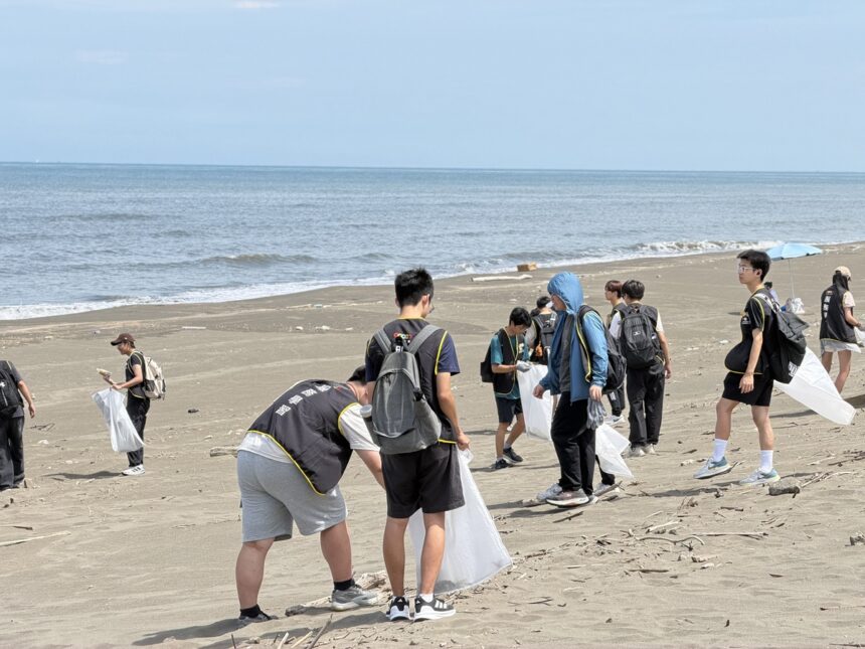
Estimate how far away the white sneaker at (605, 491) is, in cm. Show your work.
Edge pixels: (594, 494), (618, 484)
Actual span parallel to the image plane ~ 20.2 cm
Span in the image = sqrt((618 - 594)**2 + (494 - 484)**2) = 26 px
Focal length ~ 2500 px
Depth = focal length * actual span / span in the image = 2500 * 20.2 / 26 = 1942.3 cm
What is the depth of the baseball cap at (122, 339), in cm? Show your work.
Edge pixels: (111, 340), (134, 341)
Actual span parallel to the image plane ~ 27.3 cm
Span in the image = sqrt((134 - 111)**2 + (341 - 340)**2) = 23 px
Depth = focal length * actual span / span in the image = 2500 * 27.3 / 23 = 2967.4 cm
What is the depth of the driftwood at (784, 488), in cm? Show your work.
Edge pixels: (768, 488), (801, 488)
Actual span parallel to the image plane ~ 24.4 cm
Span in the image = 801 - 768 = 33 px
Depth = focal length * actual span / span in the image = 2500 * 24.4 / 33 = 1848.5 cm
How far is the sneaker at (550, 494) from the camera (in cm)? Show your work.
Edge pixels: (536, 501), (560, 486)
Actual span parallel to the image plane ~ 21.0 cm
Span in the image = sqrt((560 - 536)**2 + (501 - 486)**2) = 28 px
Depth = focal length * actual span / span in the image = 2500 * 21.0 / 28 = 1875.0 cm
